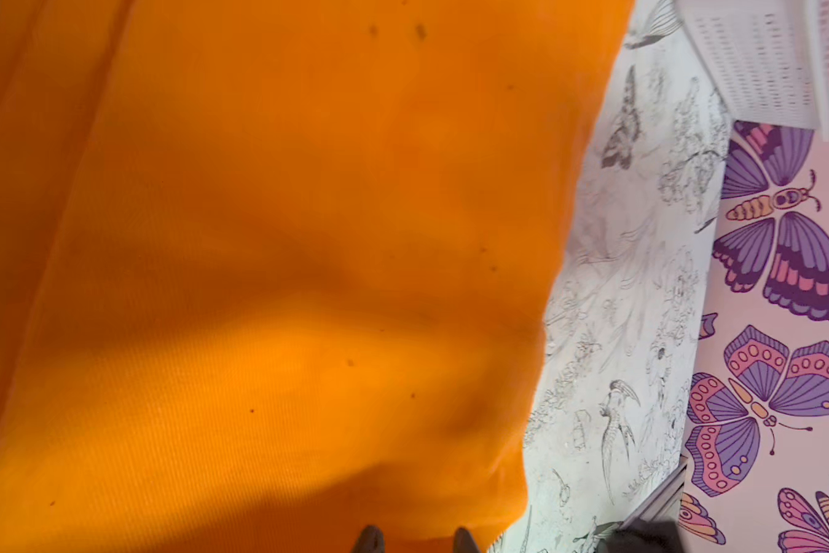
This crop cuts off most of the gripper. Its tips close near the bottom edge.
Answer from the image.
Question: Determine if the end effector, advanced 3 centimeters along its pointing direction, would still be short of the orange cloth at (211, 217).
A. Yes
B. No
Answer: A

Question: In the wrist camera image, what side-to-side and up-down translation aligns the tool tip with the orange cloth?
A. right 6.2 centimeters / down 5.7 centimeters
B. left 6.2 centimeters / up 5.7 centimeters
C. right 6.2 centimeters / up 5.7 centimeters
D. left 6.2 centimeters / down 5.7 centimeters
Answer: B

